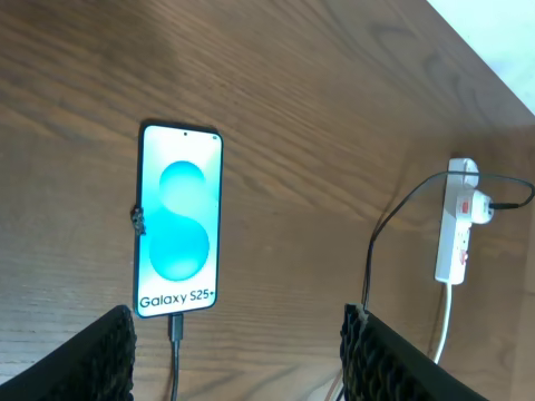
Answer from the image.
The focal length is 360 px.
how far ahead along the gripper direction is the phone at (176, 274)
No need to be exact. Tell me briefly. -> Still 176 millimetres.
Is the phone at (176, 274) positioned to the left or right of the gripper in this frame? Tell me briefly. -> Left, I think.
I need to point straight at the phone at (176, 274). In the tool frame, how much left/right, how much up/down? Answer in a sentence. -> Go 57 millimetres to the left and 118 millimetres down.
